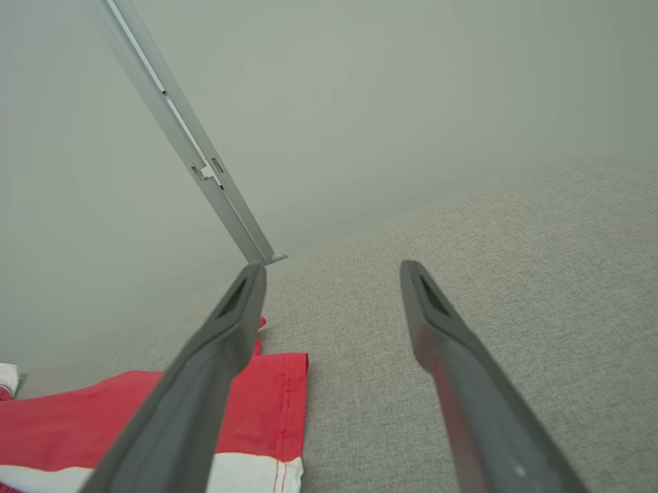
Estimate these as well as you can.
### What's the distance to pixel (116,124) from the camera position? Answer in cm.
69.5 cm

### Next: pixel (367,266) or pixel (638,42), which is closer to the camera?
pixel (367,266)

### How far from the camera would you say pixel (497,152) is? Answer in cm.
72.2 cm

### Need depth of pixel (358,180) from the camera. Answer in cm.
75.3 cm

### What's the depth to pixel (465,279)? Answer in cm.
30.1 cm

### Give me the depth of pixel (376,50). Answer in cm.
63.1 cm

